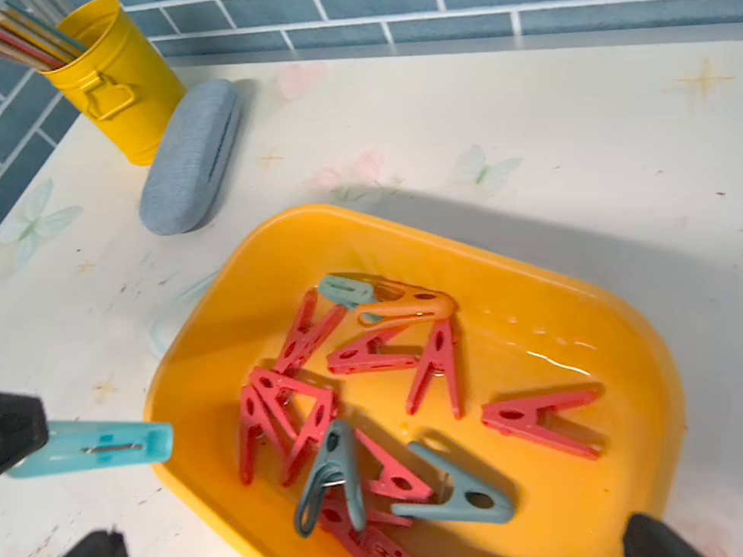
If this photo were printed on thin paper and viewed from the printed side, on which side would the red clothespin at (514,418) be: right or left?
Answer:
right
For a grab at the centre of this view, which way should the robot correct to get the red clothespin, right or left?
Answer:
right
